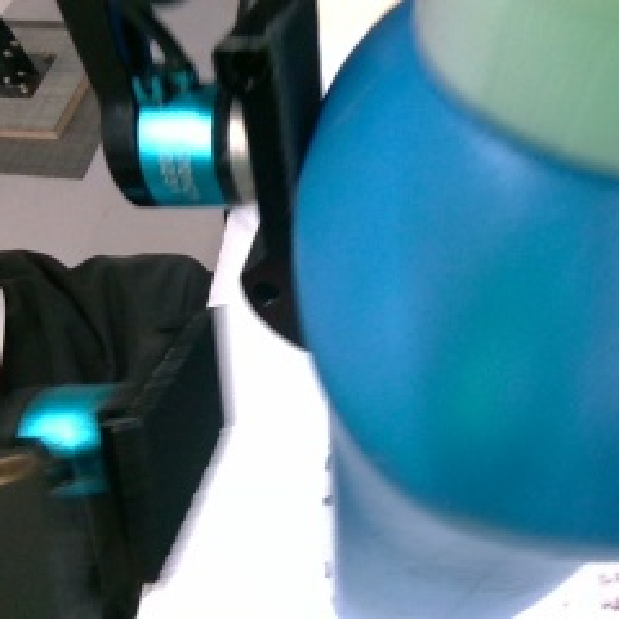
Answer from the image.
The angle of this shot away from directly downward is 32 degrees.
